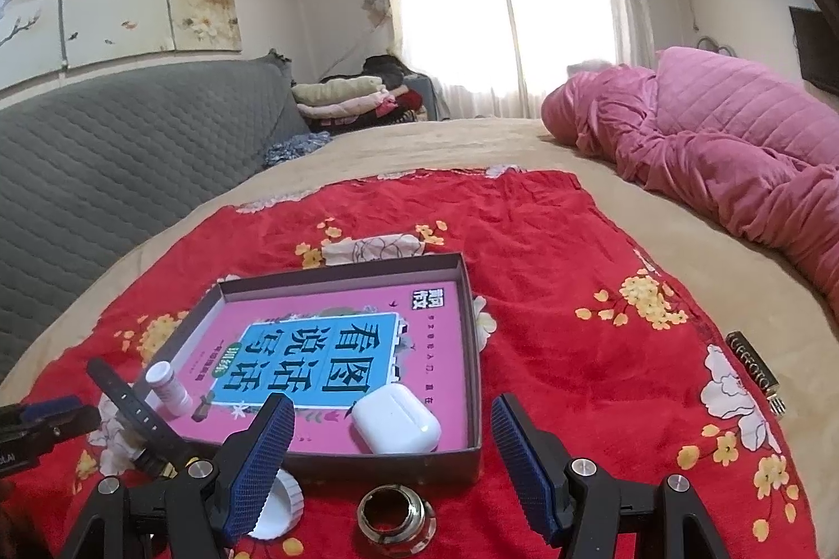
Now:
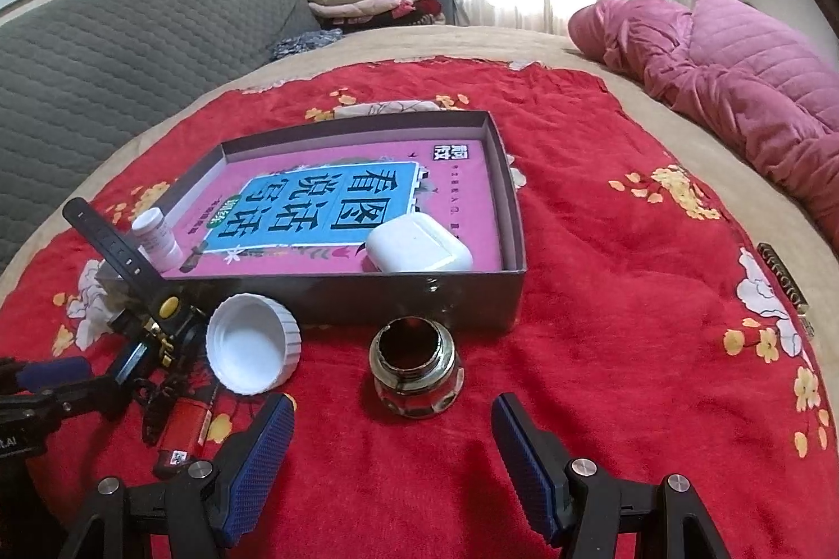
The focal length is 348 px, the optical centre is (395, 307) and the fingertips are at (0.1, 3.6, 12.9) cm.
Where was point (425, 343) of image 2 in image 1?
[399, 508]
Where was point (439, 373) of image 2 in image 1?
[412, 529]
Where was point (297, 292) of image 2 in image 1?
[297, 461]
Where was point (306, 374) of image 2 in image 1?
[308, 523]
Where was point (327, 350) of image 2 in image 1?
[323, 503]
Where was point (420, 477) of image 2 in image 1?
out of view
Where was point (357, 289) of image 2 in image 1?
[344, 462]
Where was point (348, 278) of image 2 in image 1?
[337, 456]
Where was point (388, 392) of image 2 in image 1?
[373, 543]
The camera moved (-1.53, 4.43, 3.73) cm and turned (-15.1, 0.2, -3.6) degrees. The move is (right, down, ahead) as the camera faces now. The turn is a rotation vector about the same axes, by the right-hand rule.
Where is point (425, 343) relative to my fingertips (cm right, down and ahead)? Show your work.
Same point in image 1: (399, 508)
Lens distortion: too large to triangulate
Depth by eye ≈ 14.0 cm
Right of the camera = (x − centre x) × depth / focal length = (425 − 395) × 14.0 / 348 = 1.2 cm
Down from the camera = (y − centre y) × depth / focal length = (343 − 307) × 14.0 / 348 = 1.4 cm
From the fingertips = (right, down, depth) − fingertips = (1.2, 1.4, 14.0) − (0.1, 3.6, 12.9) = (1.1, -2.2, 1.1) cm
Between the fingers? no
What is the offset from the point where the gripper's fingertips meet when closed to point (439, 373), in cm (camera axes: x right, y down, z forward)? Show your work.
Same point in image 1: (412, 529)
Lens distortion: too large to triangulate
Depth by eye ≈ 13.4 cm
Right of the camera = (x − centre x) × depth / focal length = (439 − 395) × 13.4 / 348 = 1.7 cm
Down from the camera = (y − centre y) × depth / focal length = (373 − 307) × 13.4 / 348 = 2.5 cm
From the fingertips = (right, down, depth) − fingertips = (1.7, 2.5, 13.4) − (0.1, 3.6, 12.9) = (1.6, -1.1, 0.5) cm
Between the fingers? maybe
